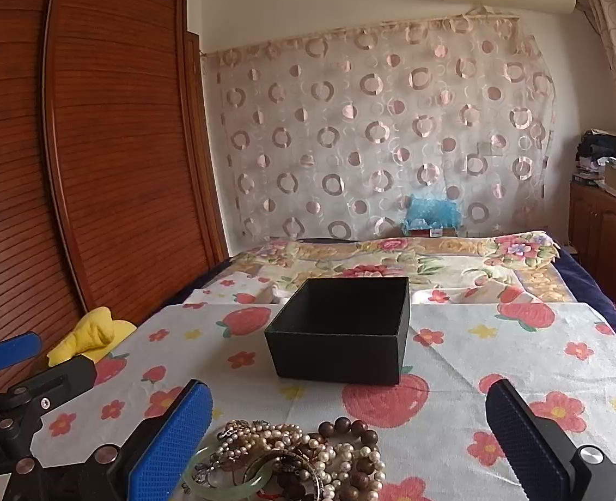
1. What's the camera depth reading for point [358, 159]? Measure in m.
~2.13m.
2. What's the camera depth reading for point [609, 174]? Measure in m.
~1.21m.
3. What's the camera depth reading for point [418, 231]? Measure in m.
~1.98m.
4. What's the camera depth reading for point [438, 206]? Measure in m.
~2.03m.
5. What's the camera depth reading for point [387, 497]? Measure in m.
~0.18m.
6. What's the camera depth reading for point [94, 253]? Measure in m.
~0.91m.
7. Checking: how far is point [531, 288] from my camera right now? Measure in m.
~0.94m.
8. What distance separates point [531, 288] from point [387, 497]? Measure in m.
~1.03m.
